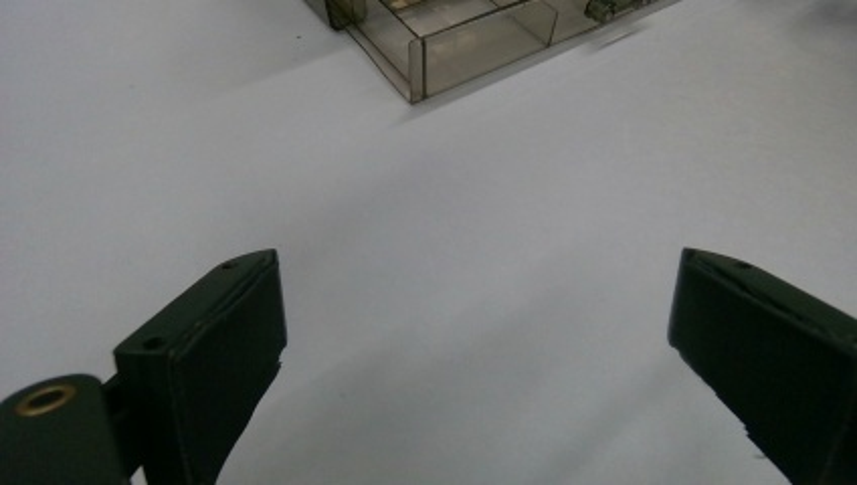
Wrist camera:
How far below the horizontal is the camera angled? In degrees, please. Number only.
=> 57
